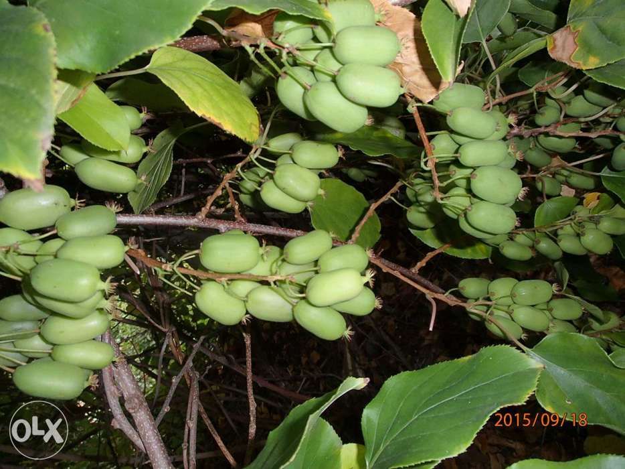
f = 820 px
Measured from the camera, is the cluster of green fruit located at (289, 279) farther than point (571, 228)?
No.
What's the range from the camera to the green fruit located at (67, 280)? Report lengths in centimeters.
30 cm.
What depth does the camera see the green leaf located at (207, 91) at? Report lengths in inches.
13 in.
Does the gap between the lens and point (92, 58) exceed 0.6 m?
No.
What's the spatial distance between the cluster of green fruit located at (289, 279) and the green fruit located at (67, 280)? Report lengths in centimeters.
9 cm.
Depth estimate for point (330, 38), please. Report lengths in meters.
0.30 m.
